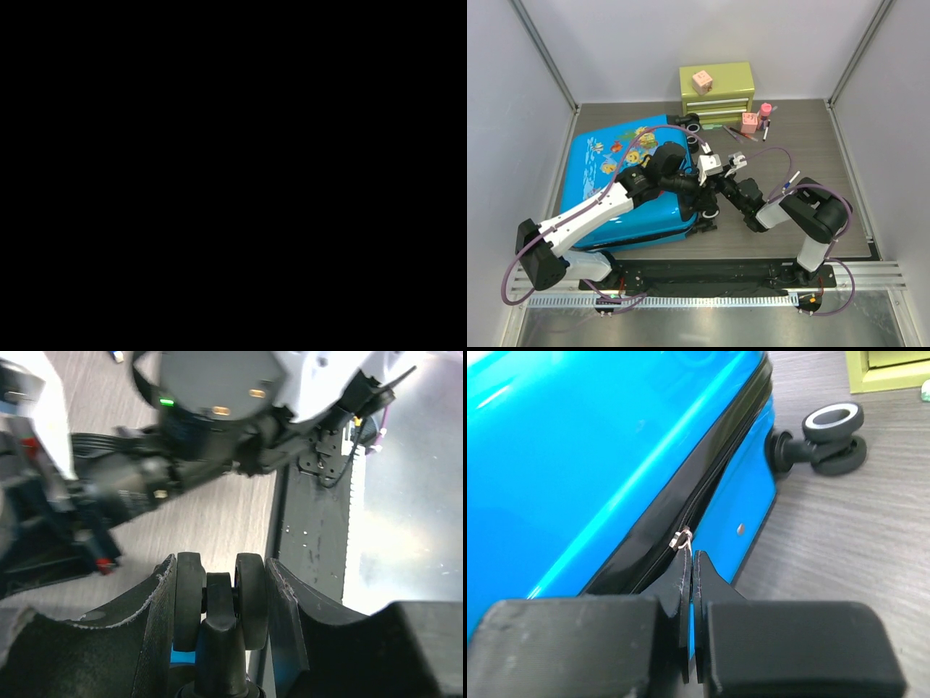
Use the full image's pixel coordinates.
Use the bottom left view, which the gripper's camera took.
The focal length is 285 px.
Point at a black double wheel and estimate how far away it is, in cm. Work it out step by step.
Location: (191, 597)
Edge pixels: (187, 652), (192, 553)
Span in pixels = sqrt((192 - 187)**2 + (652 - 553)**2) = 99 px
Real span ~ 4.6 cm
Depth = focal length * real span / span in pixels = 285 * 4.6 / 99 = 13.2 cm
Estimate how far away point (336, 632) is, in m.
0.05
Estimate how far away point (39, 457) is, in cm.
14.6
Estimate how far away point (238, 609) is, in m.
0.13
